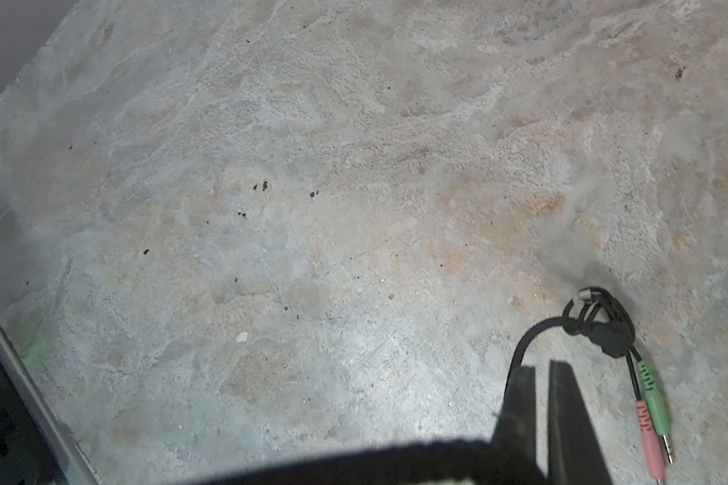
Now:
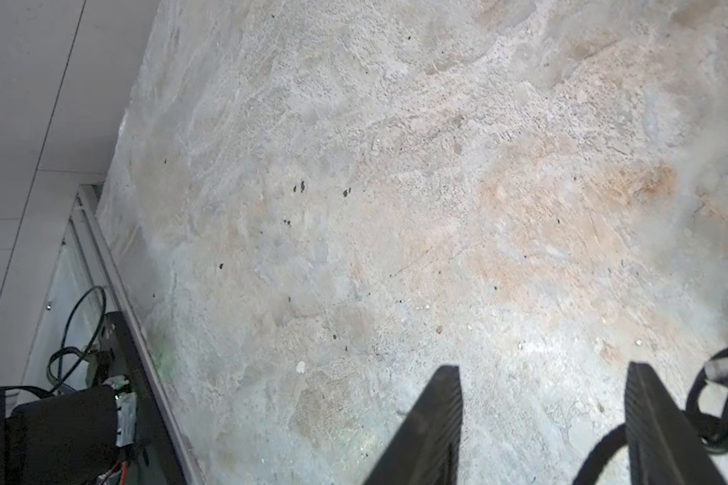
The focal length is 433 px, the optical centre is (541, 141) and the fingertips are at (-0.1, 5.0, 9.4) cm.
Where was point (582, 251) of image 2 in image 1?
[505, 241]
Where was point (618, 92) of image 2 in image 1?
[537, 149]
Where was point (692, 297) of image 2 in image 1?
[567, 268]
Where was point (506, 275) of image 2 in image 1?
[451, 257]
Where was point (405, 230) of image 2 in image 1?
[368, 225]
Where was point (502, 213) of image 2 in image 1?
[452, 216]
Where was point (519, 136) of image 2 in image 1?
[469, 167]
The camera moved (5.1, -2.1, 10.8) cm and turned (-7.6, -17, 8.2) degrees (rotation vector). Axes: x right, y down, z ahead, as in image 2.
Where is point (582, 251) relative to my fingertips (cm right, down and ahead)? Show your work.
In image 1: (505, 241)
Lens distortion: small
Without the rotation = (505, 241) rotated by (7.6, 17, -8.2) degrees = (645, 178)
Disparity in y = 178 − 251 = -73 px
Pixels from centre = 178 − 141 = 37 px
Depth = (focal length × move down − pixels from centre × move ahead) / disparity = (433 × (-2.1) − 37 × 10.8) / (-73) = (-909.3 − 399.6) / (-73) = -1308.9 / (-73) = 17.9 cm
Right of the camera ≈ 1.7 cm
Down from the camera ≈ 4.2 cm
Offset = (right, down, depth) − fingertips = (1.7, 4.2, 17.9) − (-0.1, 5.0, 9.4) = (1.8, -0.8, 8.5) cm
Is that point where the fingertips would close? no
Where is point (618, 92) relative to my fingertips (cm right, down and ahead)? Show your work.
In image 1: (537, 149)
Lens distortion: small
Without the rotation = (537, 149) rotated by (7.6, 17, -8.2) degrees = (666, 81)
Disparity in x = 666 − 618 = 48 px
Pixels from centre = 666 − 541 = 125 px
Depth = (focal length × move right − pixels from centre × move ahead) / disparity = (433 × 5.1 − 125 × 10.8) / 48 = (2208.3 − 1350) / 48 = 858.3 / 48 = 17.9 cm
Right of the camera = (x − centre x) × depth / focal length = (618 − 541) × 17.9 / 433 = 3.2 cm
Down from the camera = (y − centre y) × depth / focal length = (92 − 141) × 17.9 / 433 = -2.0 cm
Offset = (right, down, depth) − fingertips = (3.2, -2.0, 17.9) − (-0.1, 5.0, 9.4) = (3.3, -7.0, 8.5) cm
Is that point where the fingertips would close? no
